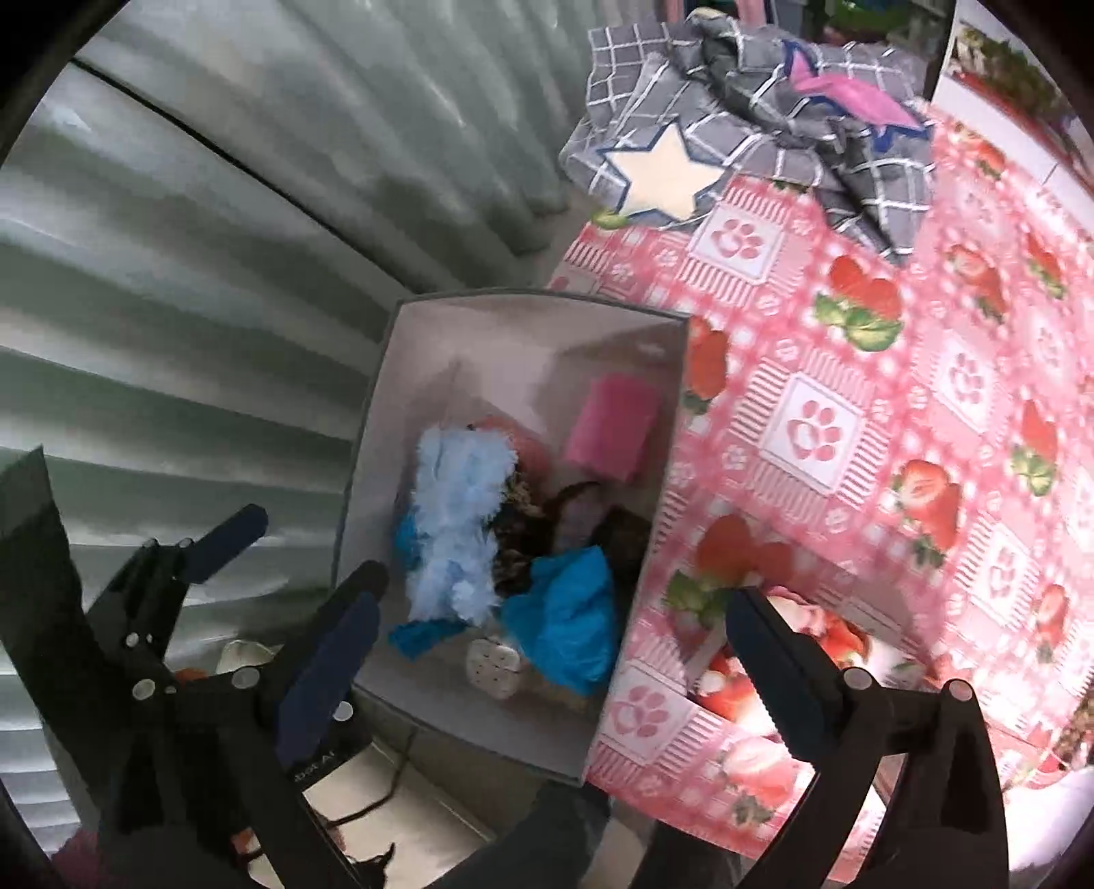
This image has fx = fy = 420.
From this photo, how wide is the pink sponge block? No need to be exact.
5 cm
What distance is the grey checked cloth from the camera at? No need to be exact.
25 cm
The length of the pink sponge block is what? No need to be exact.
8 cm
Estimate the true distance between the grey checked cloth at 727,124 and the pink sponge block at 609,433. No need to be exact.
30 cm
